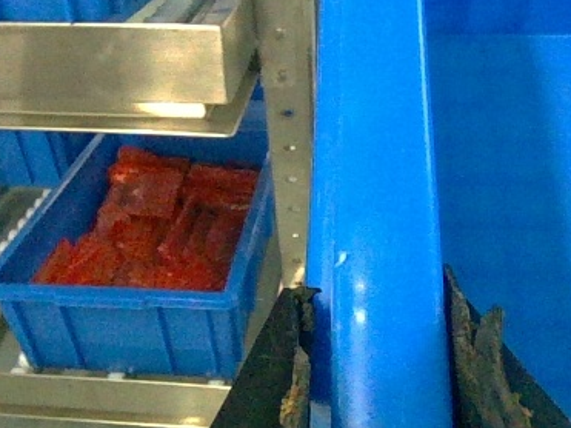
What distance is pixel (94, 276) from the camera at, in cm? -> Roughly 92.7 centimetres from the viewpoint.
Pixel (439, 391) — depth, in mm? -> That's 79 millimetres.
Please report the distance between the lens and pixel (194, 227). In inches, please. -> Its depth is about 39.9 inches.
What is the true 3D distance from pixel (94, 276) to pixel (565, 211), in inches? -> Approximately 30.8 inches.
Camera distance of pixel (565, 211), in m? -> Maybe 0.258 metres.
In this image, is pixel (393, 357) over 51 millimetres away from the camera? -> yes
